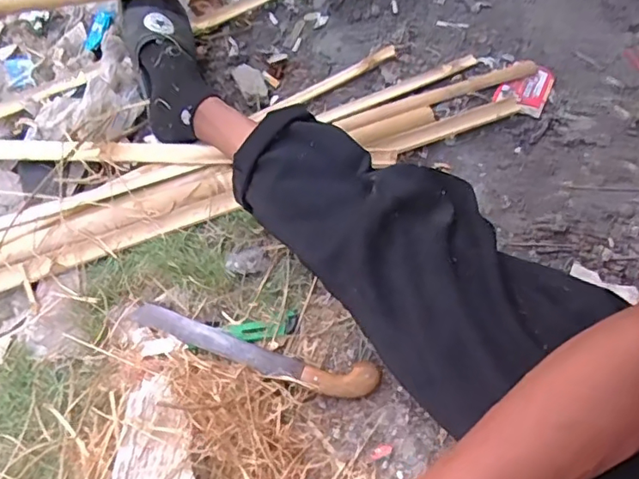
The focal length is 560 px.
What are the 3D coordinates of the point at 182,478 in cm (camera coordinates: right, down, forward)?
(-14.8, 25.8, 60.9)

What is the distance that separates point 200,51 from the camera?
948 millimetres

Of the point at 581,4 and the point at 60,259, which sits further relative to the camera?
the point at 581,4

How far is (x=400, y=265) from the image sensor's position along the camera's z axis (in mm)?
543

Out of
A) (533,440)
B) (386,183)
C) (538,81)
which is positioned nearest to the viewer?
(533,440)

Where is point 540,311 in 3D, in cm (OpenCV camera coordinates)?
(17.5, 5.7, 44.5)

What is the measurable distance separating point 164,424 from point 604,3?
0.939 m

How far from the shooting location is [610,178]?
0.820m

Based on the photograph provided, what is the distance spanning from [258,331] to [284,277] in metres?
0.082

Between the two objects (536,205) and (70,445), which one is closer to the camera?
(70,445)

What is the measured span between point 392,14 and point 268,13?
0.725 ft

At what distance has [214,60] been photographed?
3.120ft

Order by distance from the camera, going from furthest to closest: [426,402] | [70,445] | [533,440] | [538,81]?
1. [538,81]
2. [70,445]
3. [426,402]
4. [533,440]

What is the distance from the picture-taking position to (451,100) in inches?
34.09

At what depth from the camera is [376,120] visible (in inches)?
33.44

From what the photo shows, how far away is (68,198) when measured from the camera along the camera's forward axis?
0.797 m

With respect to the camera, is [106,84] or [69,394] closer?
[69,394]

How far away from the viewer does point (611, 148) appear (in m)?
0.840

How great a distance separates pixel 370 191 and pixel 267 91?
411 mm

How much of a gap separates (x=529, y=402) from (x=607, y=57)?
770 mm

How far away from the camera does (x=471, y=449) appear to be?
349 millimetres

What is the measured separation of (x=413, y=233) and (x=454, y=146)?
0.336 metres

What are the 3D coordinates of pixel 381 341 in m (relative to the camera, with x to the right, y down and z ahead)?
(0.061, 0.099, 0.548)
